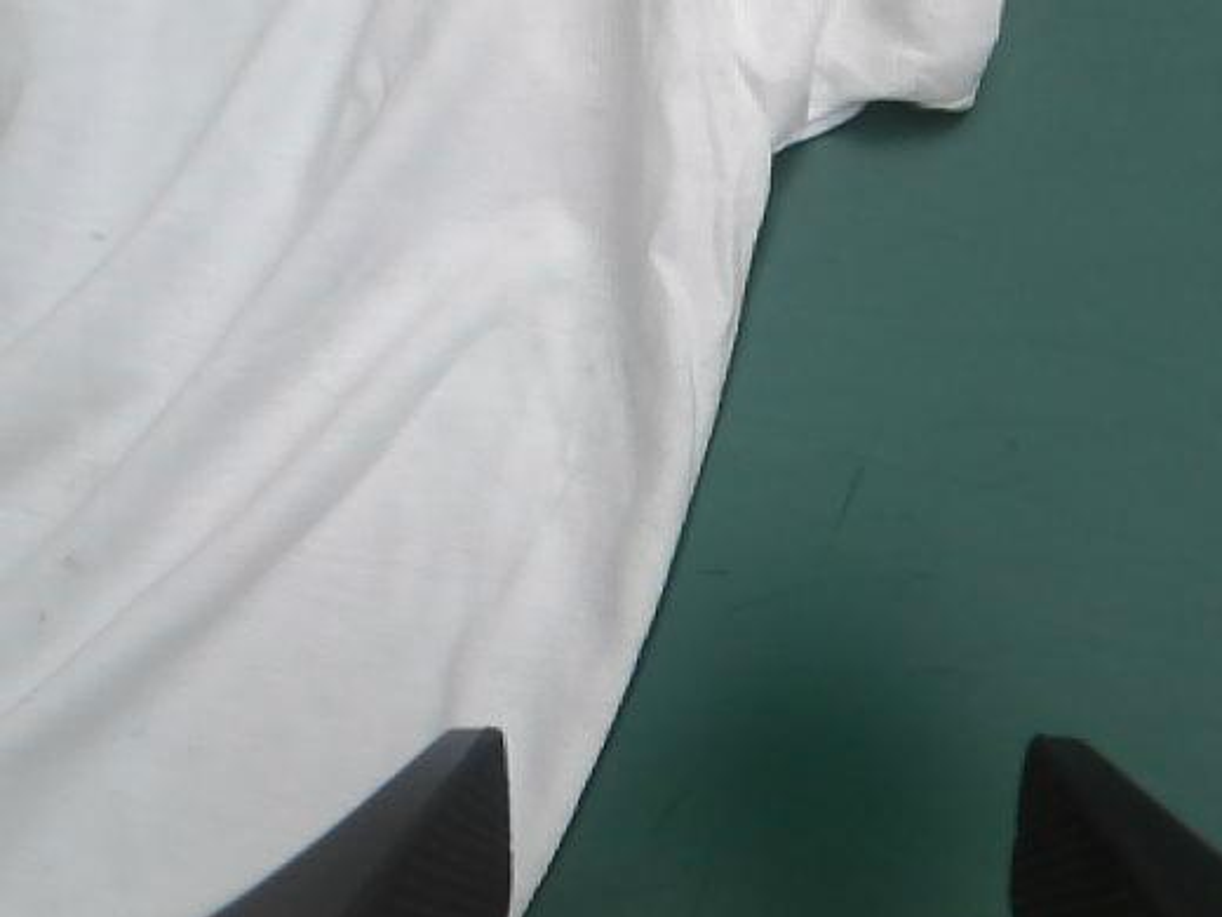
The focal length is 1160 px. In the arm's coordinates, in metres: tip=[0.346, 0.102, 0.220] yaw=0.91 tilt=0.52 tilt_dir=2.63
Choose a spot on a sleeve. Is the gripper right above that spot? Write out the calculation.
Sleeve: at (816, 57)
Spot straight below the gripper: (802, 747)
Offset right in the image ≈ 0.002 m
Offset up in the image ≈ 0.149 m
Image right, in the arm's axes = (cos(yaw), sin(yaw)) = (cos(0.91), sin(0.91)) = (0.614, 0.790)
Image up, in the arm's axes = (-sin(yaw), cos(yaw)) = (-0.790, 0.614)
Move = offset right * image right + offset up * image up = 0.002 * (0.614, 0.790) + 0.149 * (-0.790, 0.614) = (-0.116, 0.093) m
Goal = tip + move = (0.346, 0.102) + (-0.116, 0.093) = (0.230, 0.195) m
Distance to move = sqrt((-0.116)^2 + 0.093^2) = 0.149 m
Lined up (within 0.02 m)? 0.149 >= 0.02, so no
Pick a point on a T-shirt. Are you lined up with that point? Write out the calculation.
T-shirt: at (372, 280)
Spot straight below the gripper: (802, 747)
Offset right in the image ≈ -0.098 m
Offset up in the image ≈ 0.103 m
Image right, in the arm's axes = (cos(yaw), sin(yaw)) = (cos(0.91), sin(0.91)) = (0.614, 0.790)
Image up, in the arm's axes = (-sin(yaw), cos(yaw)) = (-0.790, 0.614)
Move = offset right * image right + offset up * image up = -0.098 * (0.614, 0.790) + 0.103 * (-0.790, 0.614) = (-0.142, -0.014) m
Goal = tip + move = (0.346, 0.102) + (-0.142, -0.014) = (0.204, 0.088) m
Distance to move = sqrt((-0.142)^2 + (-0.014)^2) = 0.143 m
Lined up (within 0.02 m)? 0.143 >= 0.02, so no
